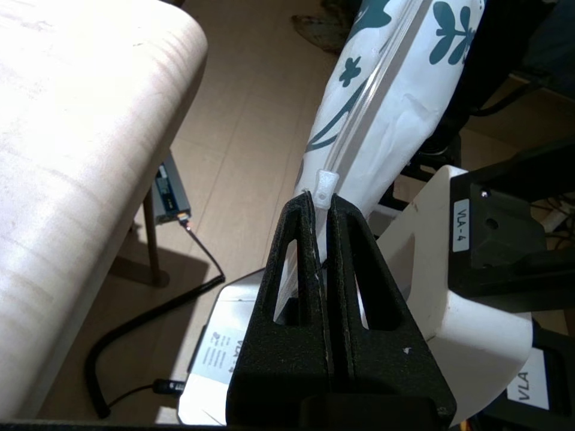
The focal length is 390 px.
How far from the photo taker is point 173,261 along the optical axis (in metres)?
0.964

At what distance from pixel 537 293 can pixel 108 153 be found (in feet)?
0.972

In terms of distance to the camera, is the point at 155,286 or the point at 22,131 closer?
the point at 22,131

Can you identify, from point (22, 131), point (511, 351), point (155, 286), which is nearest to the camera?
point (511, 351)

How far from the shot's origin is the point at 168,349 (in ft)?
2.839

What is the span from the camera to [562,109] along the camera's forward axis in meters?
1.314

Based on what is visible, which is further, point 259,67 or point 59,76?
point 259,67

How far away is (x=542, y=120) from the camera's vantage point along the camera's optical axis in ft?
4.502

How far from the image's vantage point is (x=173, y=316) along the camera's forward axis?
90.3 cm

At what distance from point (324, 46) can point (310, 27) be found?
0.356 ft

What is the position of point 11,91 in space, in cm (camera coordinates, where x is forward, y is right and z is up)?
(29.0, -20.7, 9.3)

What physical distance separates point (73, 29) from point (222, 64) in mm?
1065

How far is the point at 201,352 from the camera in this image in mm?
679

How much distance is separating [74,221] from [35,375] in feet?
0.316

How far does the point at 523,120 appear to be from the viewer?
1397 millimetres

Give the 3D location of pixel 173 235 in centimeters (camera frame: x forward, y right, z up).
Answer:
(99.7, -29.1, -5.2)

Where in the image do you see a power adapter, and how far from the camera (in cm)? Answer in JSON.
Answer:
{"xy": [168, 196], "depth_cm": 101.5}

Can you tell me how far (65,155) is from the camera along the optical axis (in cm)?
27.6

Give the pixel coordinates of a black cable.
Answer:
(153, 314)
